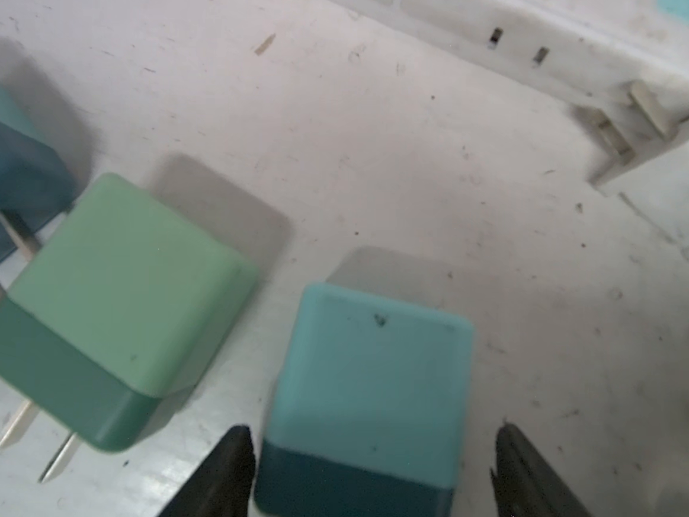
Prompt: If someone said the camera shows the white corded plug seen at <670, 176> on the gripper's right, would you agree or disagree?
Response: agree

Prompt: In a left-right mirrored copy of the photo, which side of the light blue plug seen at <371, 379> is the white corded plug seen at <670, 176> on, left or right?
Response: left

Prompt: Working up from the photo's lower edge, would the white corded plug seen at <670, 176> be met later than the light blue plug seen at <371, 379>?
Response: yes

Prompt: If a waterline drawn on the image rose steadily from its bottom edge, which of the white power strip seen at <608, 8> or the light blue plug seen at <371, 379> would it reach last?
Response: the white power strip

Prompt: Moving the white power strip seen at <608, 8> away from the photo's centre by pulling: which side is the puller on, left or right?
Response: right

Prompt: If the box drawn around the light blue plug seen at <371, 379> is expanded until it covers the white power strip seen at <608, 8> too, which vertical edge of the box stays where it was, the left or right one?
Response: left

